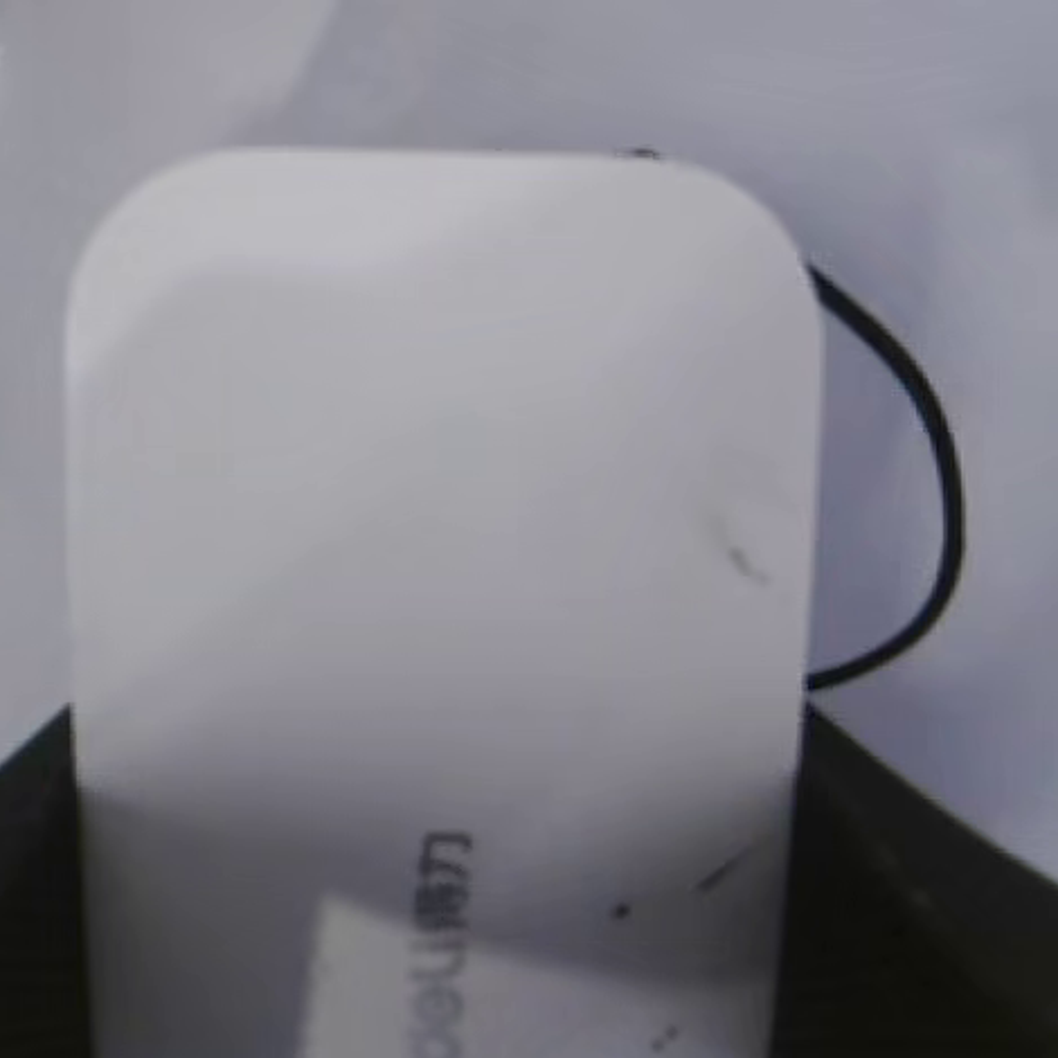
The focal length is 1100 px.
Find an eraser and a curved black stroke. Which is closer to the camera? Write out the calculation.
Eraser: at (437, 561), depth ≈ 8.8 cm
Curved black stroke: at (953, 507), depth ≈ 12.3 cm
Compare the depths: 8.8 < 12.3
Closer to the camera: eraser
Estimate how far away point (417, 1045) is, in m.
0.095
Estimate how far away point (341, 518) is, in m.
0.088
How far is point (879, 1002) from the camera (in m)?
0.076
